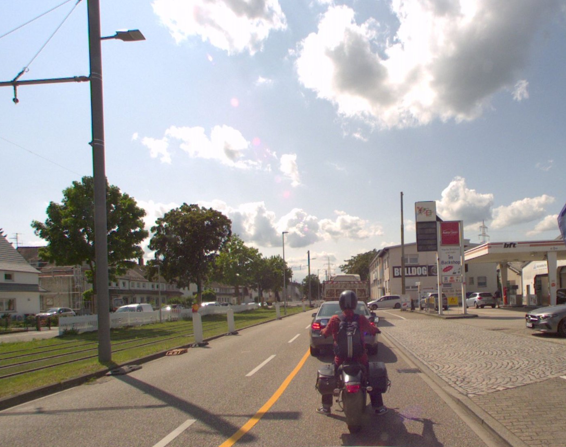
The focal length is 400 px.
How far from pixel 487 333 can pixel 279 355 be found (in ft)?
25.1

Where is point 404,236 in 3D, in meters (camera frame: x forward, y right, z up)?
(36.02, 11.43, -1.14)

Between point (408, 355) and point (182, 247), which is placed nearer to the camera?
point (408, 355)

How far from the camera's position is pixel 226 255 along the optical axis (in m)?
57.5

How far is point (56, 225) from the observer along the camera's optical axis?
1011 inches

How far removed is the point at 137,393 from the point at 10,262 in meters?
46.4

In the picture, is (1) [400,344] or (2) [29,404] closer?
(2) [29,404]

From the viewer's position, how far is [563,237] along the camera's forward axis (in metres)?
14.8

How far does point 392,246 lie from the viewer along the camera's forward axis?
4826cm

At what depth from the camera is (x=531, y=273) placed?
4319cm

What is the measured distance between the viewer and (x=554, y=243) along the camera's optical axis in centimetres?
2583

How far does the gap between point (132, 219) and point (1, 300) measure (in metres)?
24.3

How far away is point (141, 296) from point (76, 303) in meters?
15.8

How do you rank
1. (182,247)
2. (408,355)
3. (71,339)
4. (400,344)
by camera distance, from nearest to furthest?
(408,355) → (400,344) → (71,339) → (182,247)

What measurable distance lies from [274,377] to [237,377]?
73cm

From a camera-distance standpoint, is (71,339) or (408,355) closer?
(408,355)

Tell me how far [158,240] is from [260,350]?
32461mm

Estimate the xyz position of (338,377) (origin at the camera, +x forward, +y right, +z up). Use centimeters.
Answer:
(439, 65, -178)

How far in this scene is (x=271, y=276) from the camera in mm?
74939

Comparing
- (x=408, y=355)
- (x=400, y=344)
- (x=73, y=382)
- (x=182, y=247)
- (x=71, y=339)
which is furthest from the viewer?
(x=182, y=247)

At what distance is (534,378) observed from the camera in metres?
5.81

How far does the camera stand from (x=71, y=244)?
2480 cm

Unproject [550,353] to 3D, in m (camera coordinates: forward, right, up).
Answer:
(7.81, 6.05, -2.83)
